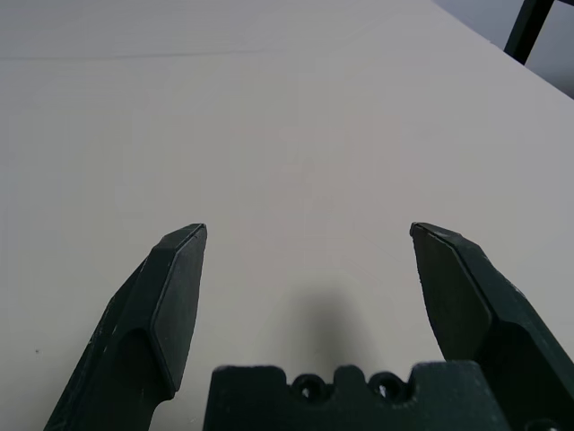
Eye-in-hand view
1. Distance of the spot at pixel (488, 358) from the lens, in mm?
The picture puts the spot at pixel (488, 358) at a depth of 83 mm.
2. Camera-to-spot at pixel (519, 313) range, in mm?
The distance from the camera to the spot at pixel (519, 313) is 77 mm.
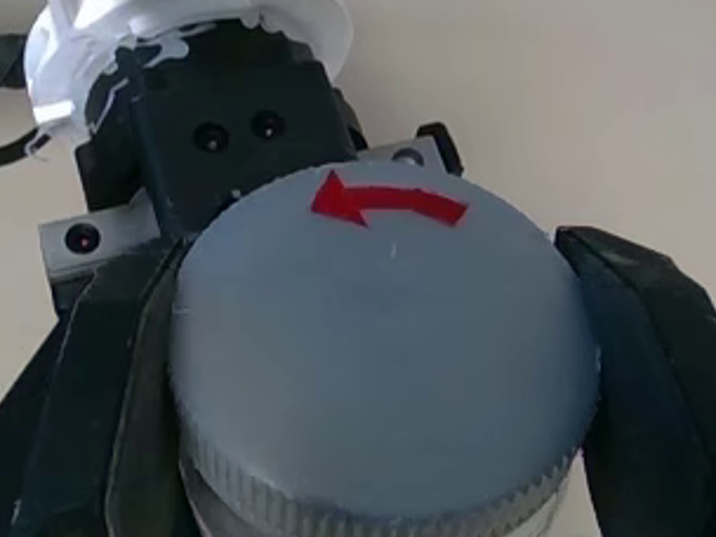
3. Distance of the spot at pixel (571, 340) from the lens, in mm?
The picture puts the spot at pixel (571, 340) at a depth of 108 mm.
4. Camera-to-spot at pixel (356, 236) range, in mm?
The distance from the camera to the spot at pixel (356, 236) is 114 mm.
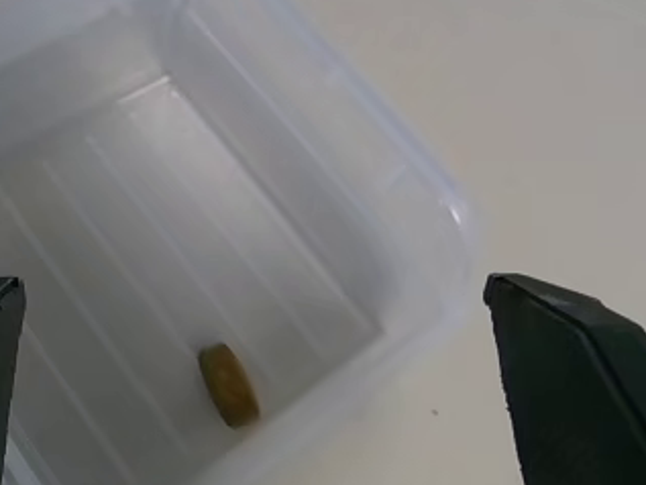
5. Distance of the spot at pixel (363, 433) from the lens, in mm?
The picture puts the spot at pixel (363, 433) at a depth of 204 mm.
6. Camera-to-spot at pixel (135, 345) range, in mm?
The distance from the camera to the spot at pixel (135, 345) is 193 mm.
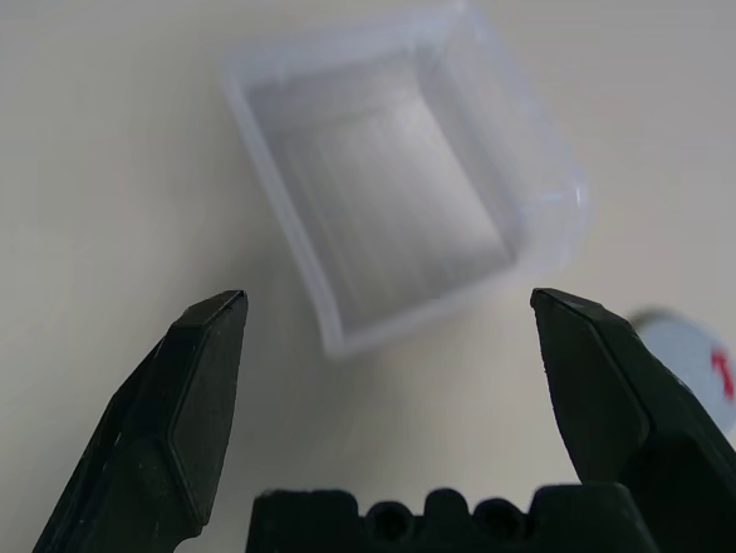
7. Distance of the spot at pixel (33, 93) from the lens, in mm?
The picture puts the spot at pixel (33, 93) at a depth of 217 mm.
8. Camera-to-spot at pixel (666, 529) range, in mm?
The distance from the camera to the spot at pixel (666, 529) is 77 mm.
